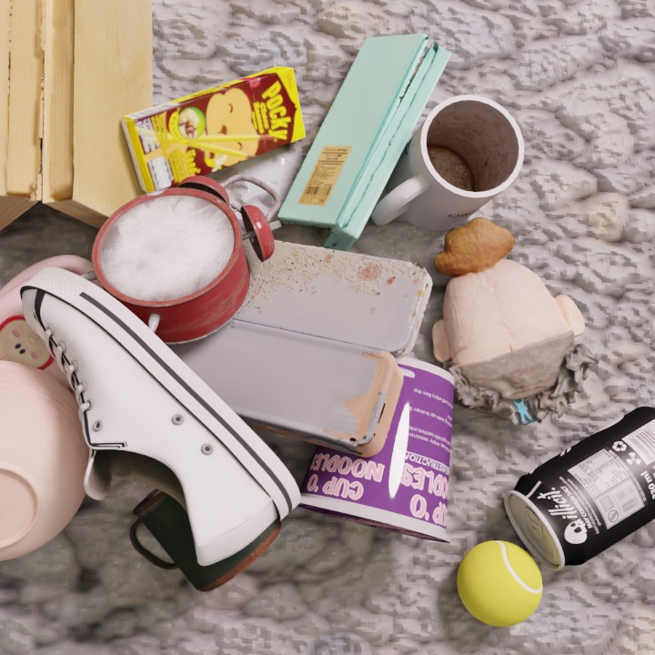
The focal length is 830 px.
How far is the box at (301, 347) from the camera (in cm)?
63.3
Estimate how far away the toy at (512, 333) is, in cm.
68.8
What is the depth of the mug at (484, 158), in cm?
68.5
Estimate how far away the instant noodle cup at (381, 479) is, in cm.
63.7
